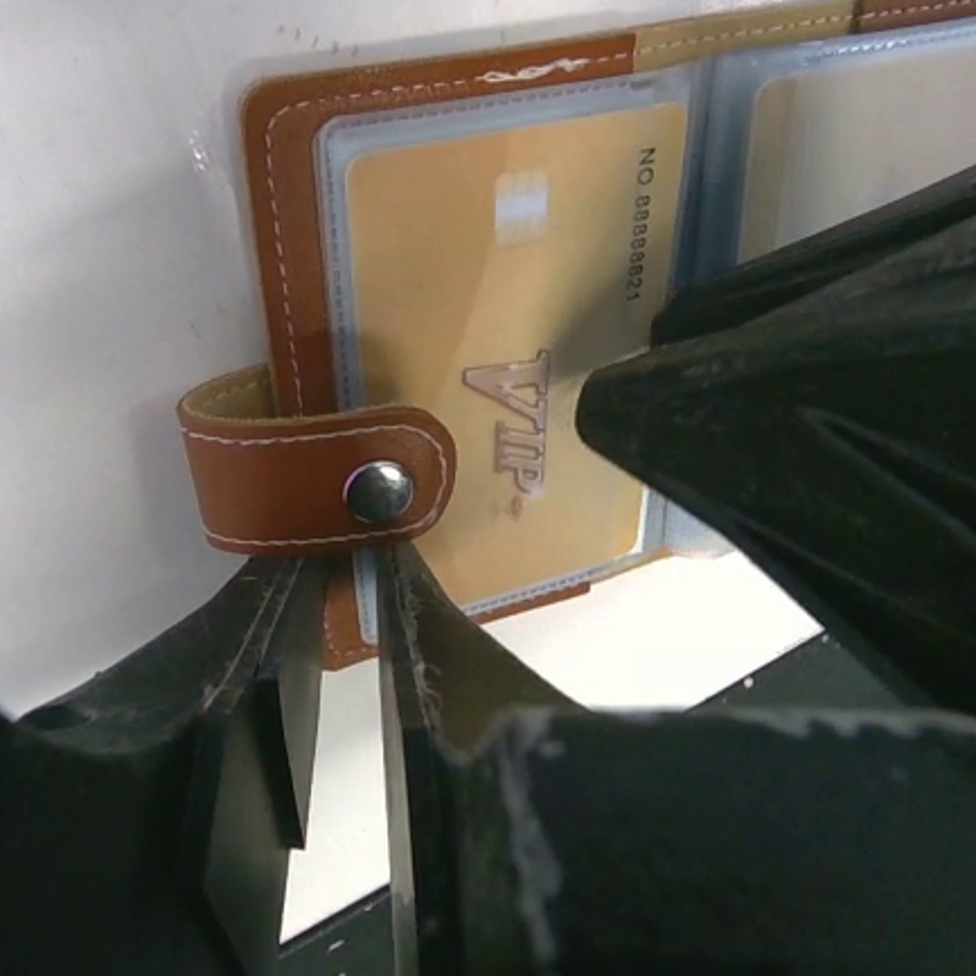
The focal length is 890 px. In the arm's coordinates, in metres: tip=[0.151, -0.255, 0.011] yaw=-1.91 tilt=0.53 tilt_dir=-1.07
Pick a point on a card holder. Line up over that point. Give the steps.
Card holder: pixel (463, 249)
Where the gripper would land: (347, 539)
Offset right in the picture ≈ 0.016 m
Offset up in the picture ≈ 0.049 m
Picture right, in the arm's axes = (cos(yaw), sin(yaw)) = (cos(-1.91), sin(-1.91)) = (-0.333, -0.943)
Picture up, in the arm's axes = (-sin(yaw), cos(yaw)) = (0.943, -0.333)
Move = offset right × picture right + offset up × picture up = 0.016 × (-0.333, -0.943) + 0.049 × (0.943, -0.333) = (0.041, -0.031) m
Goal = tip + move = (0.151, -0.255) + (0.041, -0.031) = (0.192, -0.286) m
Distance to move = √(0.041² + (-0.031)²) = 0.051 m
Lined up before the move (within 0.02 m)? 0.051 ≥ 0.02, so no
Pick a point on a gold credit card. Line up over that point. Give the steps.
Gold credit card: pixel (508, 249)
Where the gripper would land: (347, 539)
Offset right in the picture ≈ 0.023 m
Offset up in the picture ≈ 0.048 m
Picture right, in the arm's axes = (cos(yaw), sin(yaw)) = (cos(-1.91), sin(-1.91)) = (-0.333, -0.943)
Picture up, in the arm's axes = (-sin(yaw), cos(yaw)) = (0.943, -0.333)
Move = offset right × picture right + offset up × picture up = 0.023 × (-0.333, -0.943) + 0.048 × (0.943, -0.333) = (0.038, -0.038) m
Goal = tip + move = (0.151, -0.255) + (0.038, -0.038) = (0.189, -0.293) m
Distance to move = √(0.038² + (-0.038)²) = 0.054 m
Lined up before the move (within 0.02 m)? 0.054 ≥ 0.02, so no
